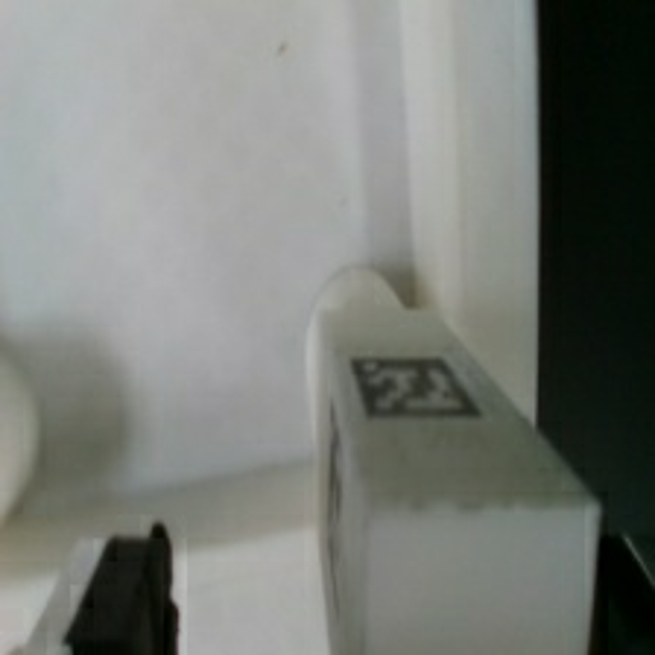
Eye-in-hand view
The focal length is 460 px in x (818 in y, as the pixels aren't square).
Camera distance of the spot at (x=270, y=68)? 13.3 cm.
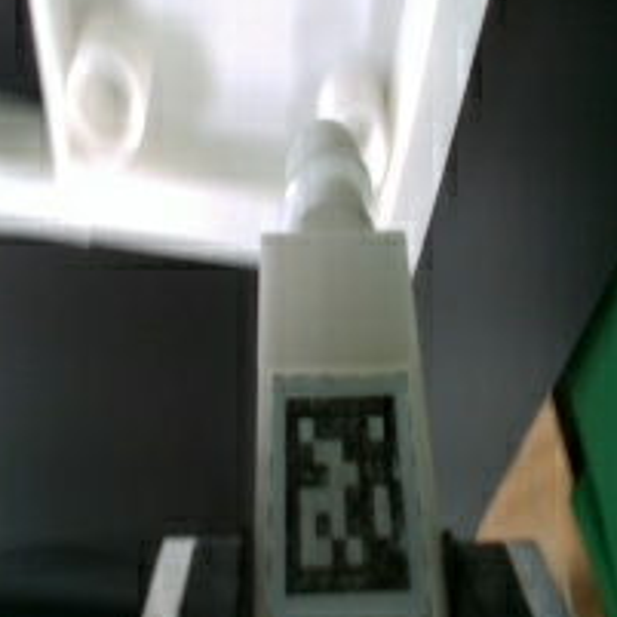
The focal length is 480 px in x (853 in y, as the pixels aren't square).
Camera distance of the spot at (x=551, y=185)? 29.0 cm.
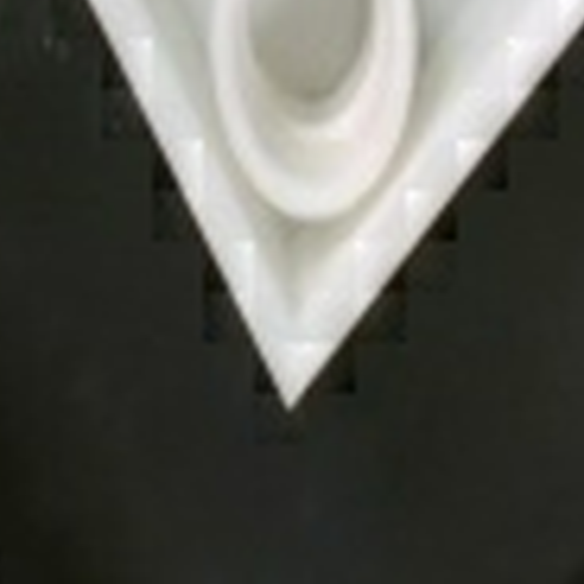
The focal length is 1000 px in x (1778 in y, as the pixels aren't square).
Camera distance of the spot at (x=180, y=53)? 16.2 cm.
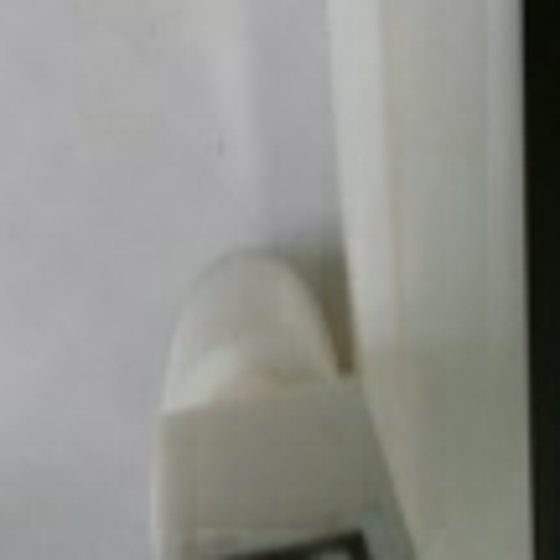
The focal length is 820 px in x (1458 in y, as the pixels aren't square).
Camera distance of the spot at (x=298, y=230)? 15.1 cm.
